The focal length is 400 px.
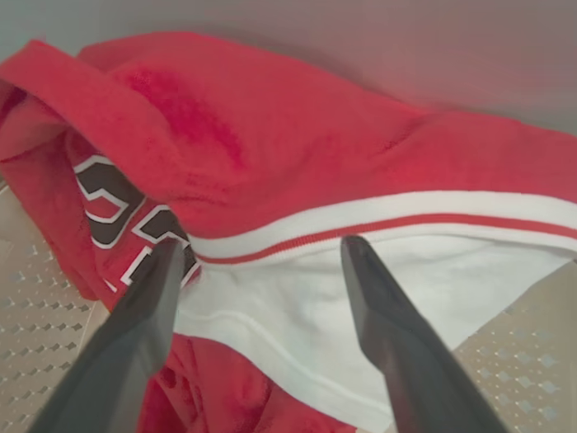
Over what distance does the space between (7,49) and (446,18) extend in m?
0.20

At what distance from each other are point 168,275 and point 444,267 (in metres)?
0.11

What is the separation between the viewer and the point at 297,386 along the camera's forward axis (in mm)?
167

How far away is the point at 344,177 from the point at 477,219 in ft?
0.16

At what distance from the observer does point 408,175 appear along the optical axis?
0.14 metres

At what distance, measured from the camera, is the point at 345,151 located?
13.0 centimetres

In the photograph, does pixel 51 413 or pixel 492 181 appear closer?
pixel 51 413

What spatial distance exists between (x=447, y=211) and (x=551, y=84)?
71mm

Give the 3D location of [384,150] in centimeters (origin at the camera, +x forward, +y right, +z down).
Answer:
(13.7, 3.2, -2.2)

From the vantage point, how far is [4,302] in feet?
0.56

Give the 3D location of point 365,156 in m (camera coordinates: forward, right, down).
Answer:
(0.134, 0.025, -0.019)

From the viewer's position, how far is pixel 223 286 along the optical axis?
147mm

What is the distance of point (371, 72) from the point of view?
16.7cm

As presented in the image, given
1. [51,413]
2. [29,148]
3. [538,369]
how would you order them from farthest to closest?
[538,369] > [29,148] > [51,413]

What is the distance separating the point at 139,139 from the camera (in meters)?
0.09

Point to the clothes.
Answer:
(307, 135)

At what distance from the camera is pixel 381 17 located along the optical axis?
13.5 cm

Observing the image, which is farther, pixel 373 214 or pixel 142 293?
pixel 373 214
